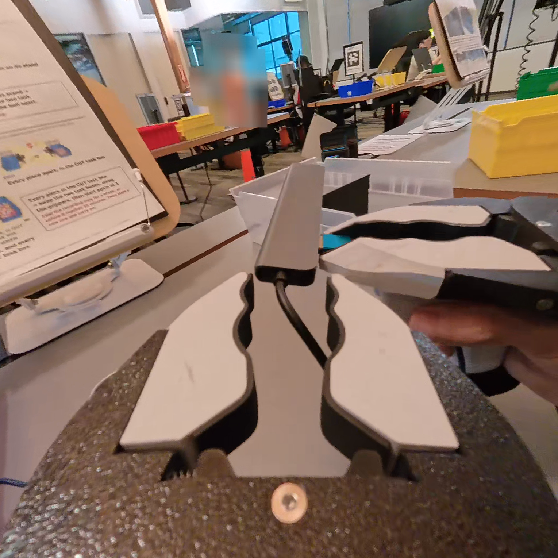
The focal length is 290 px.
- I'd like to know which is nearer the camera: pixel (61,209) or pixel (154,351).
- pixel (154,351)
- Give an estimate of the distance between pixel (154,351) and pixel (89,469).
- about 32 mm
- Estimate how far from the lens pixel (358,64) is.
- about 3978 mm
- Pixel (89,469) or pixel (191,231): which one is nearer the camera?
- pixel (89,469)
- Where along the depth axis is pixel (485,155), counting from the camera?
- about 597 mm
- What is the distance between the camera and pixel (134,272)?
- about 554 mm
